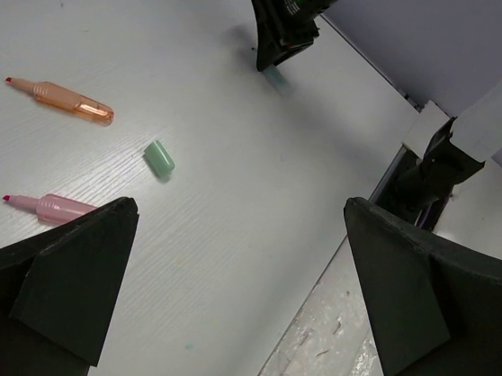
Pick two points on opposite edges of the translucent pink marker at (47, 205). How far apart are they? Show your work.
Actual size ≈ 2.6 cm
Endpoints: (44, 220), (51, 194)
Size in the image = √((51 − 44)² + (220 − 194)²) = 27 px
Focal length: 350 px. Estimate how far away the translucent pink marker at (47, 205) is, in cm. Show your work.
Distance = focal length × actual size / size in the image = 350 × 2.6 / 27 = 33.7 cm
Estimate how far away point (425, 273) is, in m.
0.082
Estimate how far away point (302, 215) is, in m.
0.491
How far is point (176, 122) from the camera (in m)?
0.469
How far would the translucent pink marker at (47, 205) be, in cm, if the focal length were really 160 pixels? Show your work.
Distance = focal length × actual size / size in the image = 160 × 2.6 / 27 = 15.4 cm
